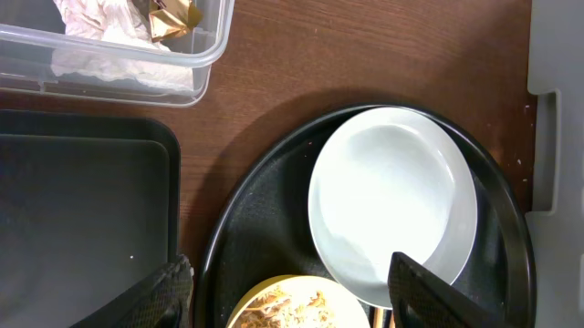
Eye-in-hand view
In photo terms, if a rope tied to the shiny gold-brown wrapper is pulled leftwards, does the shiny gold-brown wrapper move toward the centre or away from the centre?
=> Away from the centre
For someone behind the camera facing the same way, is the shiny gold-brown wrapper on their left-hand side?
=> Yes
